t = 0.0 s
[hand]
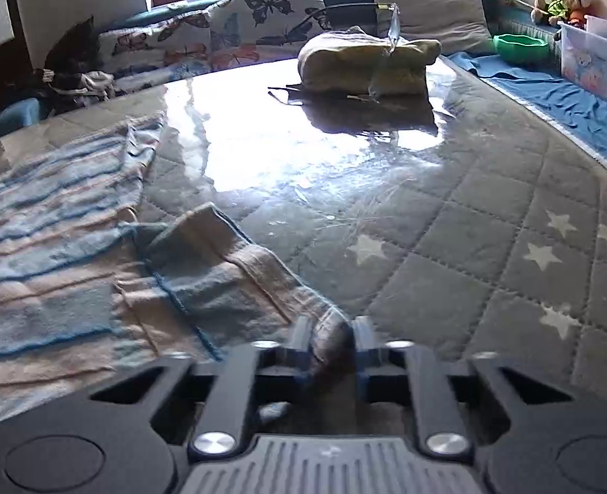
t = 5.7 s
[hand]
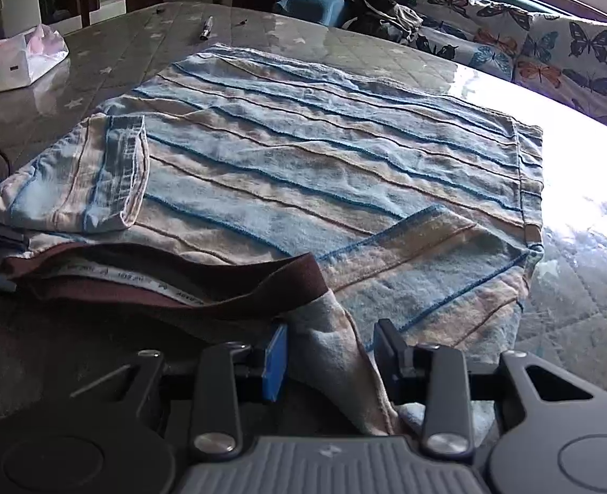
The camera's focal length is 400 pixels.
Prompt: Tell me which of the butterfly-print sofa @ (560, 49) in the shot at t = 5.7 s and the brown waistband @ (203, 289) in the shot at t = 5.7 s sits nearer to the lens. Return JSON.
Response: {"result": "brown waistband"}

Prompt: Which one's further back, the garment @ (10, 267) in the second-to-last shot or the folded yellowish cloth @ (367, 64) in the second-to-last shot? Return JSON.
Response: {"result": "folded yellowish cloth"}

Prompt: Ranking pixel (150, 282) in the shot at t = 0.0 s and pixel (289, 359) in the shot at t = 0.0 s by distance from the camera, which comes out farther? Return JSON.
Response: {"result": "pixel (150, 282) in the shot at t = 0.0 s"}

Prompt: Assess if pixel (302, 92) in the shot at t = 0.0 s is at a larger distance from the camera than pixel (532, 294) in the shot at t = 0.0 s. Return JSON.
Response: {"result": true}

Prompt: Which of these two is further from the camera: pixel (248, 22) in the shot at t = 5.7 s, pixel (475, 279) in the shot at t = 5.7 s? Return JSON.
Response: {"result": "pixel (248, 22) in the shot at t = 5.7 s"}

